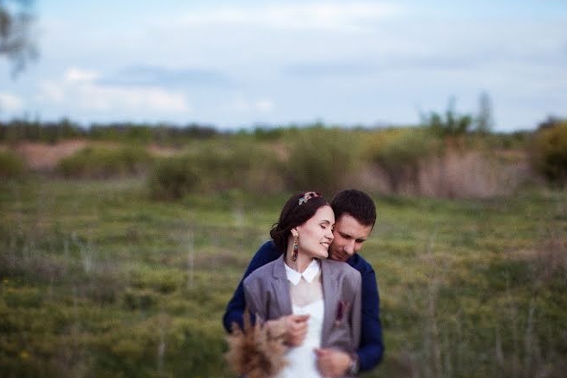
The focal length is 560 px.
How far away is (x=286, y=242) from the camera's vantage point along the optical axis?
9.47 feet

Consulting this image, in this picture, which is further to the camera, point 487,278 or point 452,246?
point 452,246

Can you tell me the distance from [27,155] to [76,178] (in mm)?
3490

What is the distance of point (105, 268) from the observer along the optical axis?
7073mm

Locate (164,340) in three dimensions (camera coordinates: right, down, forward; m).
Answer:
(-1.03, 1.32, 4.93)

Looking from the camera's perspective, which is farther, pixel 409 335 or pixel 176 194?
pixel 176 194

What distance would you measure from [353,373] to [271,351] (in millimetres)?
439

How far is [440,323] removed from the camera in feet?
17.3

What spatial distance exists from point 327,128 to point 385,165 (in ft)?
8.71

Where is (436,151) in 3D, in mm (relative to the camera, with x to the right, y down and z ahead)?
(4935, -1193, 17901)

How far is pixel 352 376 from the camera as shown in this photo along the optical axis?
2.62m

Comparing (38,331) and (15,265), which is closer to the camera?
(38,331)

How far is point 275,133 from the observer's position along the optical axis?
20480 millimetres

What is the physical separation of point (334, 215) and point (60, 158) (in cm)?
2514

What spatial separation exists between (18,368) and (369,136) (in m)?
16.7

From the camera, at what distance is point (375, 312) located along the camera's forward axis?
108 inches

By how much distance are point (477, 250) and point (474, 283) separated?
74.8 inches

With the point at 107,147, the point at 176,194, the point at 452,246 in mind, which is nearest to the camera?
the point at 452,246

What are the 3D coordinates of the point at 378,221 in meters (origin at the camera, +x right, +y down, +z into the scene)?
(1.98, 0.68, 11.66)

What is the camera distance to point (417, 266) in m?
7.58

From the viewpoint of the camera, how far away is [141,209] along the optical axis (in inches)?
546

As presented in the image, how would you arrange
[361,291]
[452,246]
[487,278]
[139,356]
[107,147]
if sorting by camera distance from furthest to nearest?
[107,147] → [452,246] → [487,278] → [139,356] → [361,291]

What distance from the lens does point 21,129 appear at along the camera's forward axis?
30730mm
